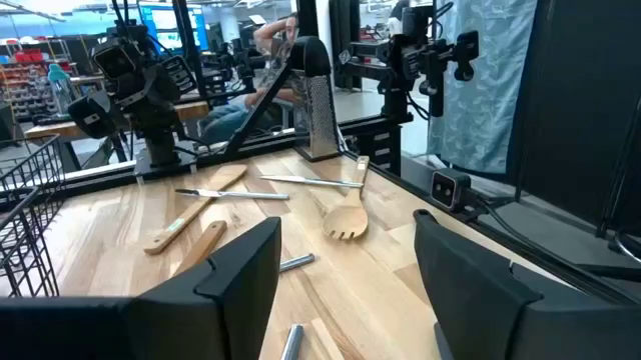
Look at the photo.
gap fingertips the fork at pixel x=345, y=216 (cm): 35.3
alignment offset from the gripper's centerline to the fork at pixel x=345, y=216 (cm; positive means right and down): (2.0, 14.6)
